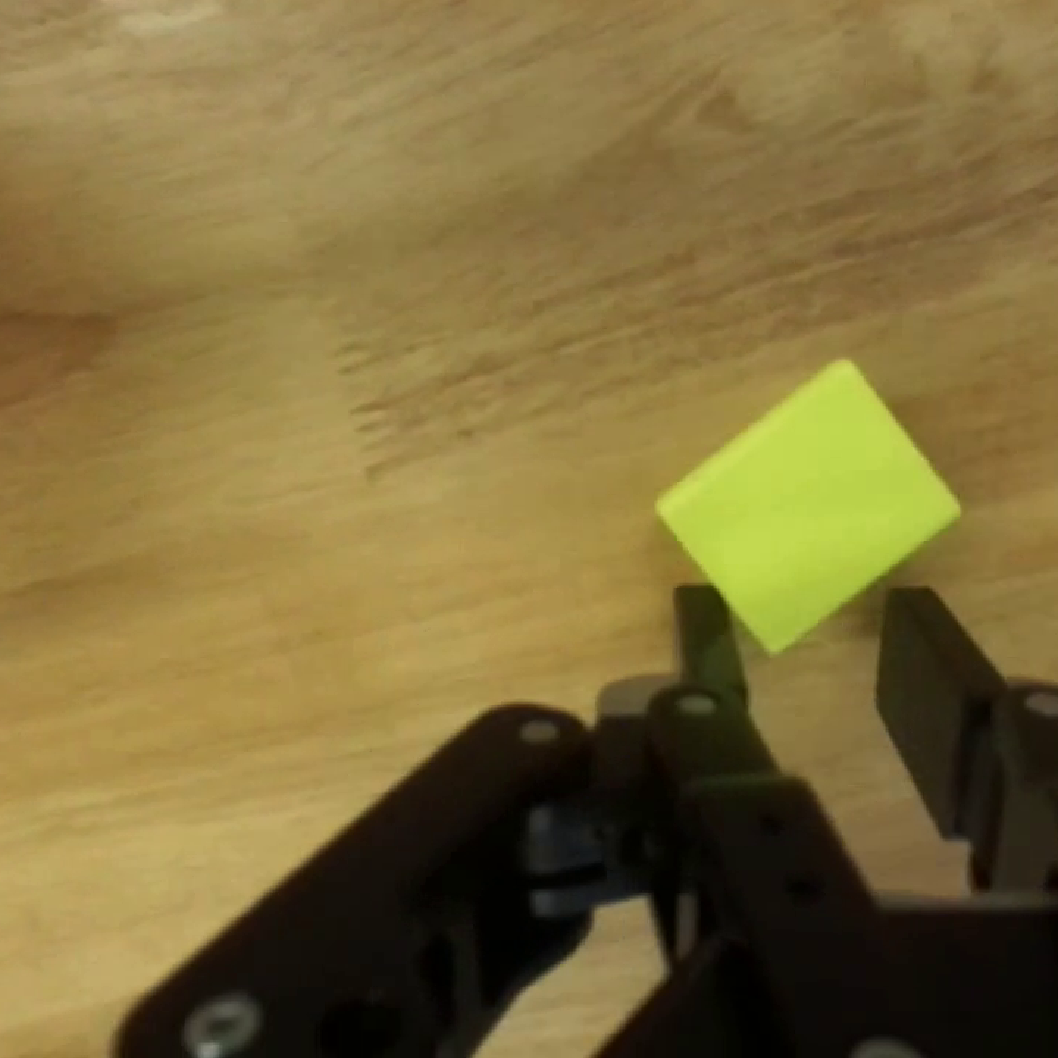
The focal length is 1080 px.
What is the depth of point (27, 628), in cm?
18.2
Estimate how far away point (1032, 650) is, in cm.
18.3
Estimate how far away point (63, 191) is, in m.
0.170
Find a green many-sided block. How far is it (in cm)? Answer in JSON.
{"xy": [813, 504], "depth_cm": 15.2}
